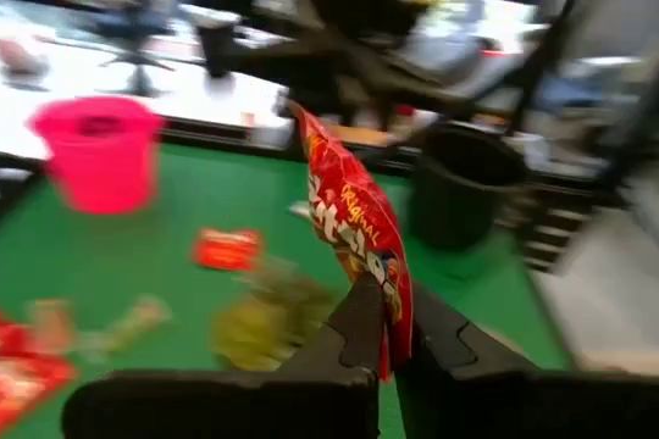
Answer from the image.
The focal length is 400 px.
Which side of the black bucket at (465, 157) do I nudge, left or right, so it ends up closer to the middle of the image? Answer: right
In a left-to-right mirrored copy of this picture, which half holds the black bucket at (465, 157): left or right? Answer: left
